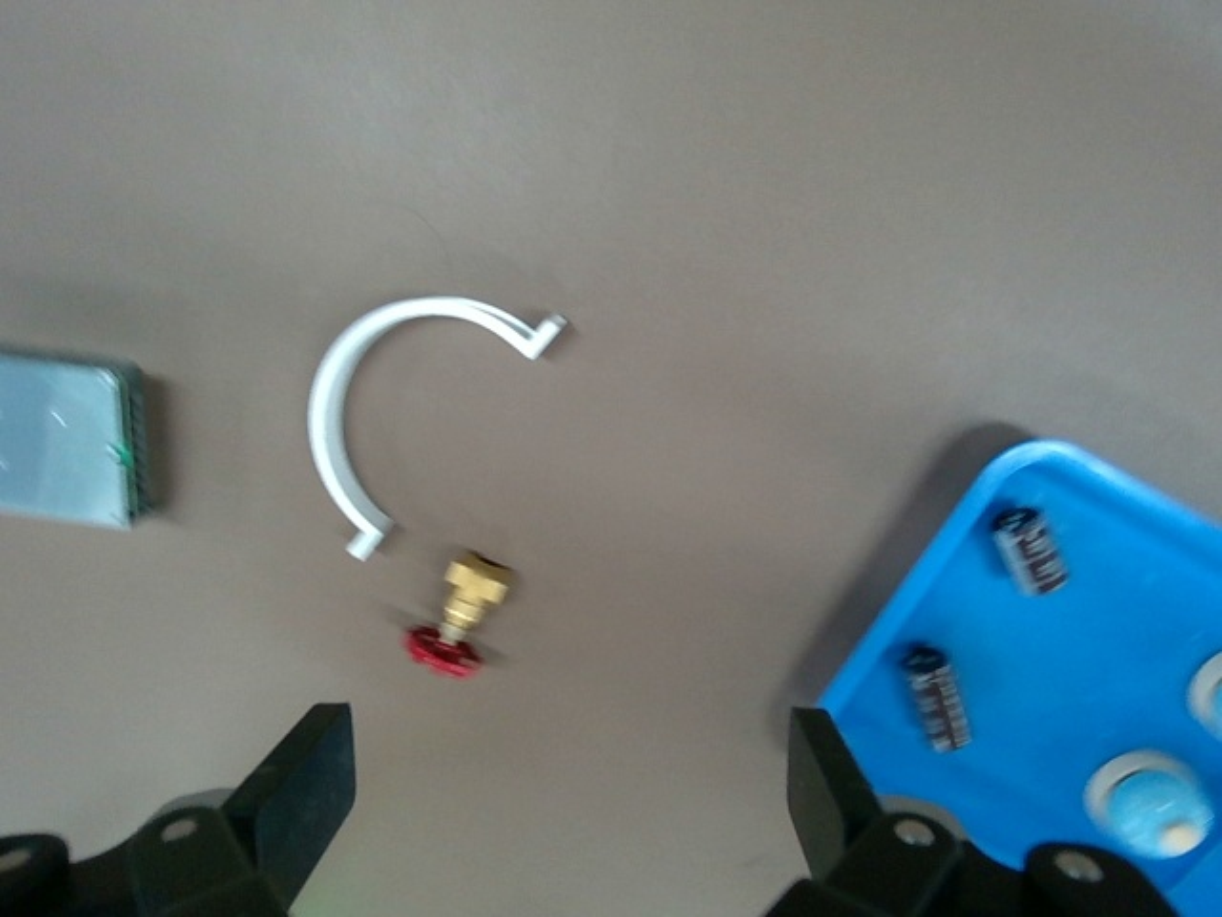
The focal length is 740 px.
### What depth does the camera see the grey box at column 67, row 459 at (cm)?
44.7cm

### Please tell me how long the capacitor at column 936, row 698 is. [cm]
7.1cm

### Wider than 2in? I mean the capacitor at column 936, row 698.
no

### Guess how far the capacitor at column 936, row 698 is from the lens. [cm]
46.0cm

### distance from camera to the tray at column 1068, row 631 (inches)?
18.6in

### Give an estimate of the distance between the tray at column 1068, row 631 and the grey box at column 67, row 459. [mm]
636mm

